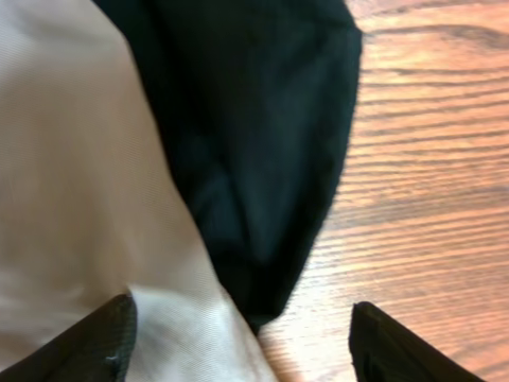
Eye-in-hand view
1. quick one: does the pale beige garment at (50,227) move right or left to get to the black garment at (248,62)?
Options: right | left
right
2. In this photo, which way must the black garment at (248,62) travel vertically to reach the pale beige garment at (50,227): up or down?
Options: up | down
down
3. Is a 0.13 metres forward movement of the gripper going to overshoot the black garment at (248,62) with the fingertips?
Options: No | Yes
Yes
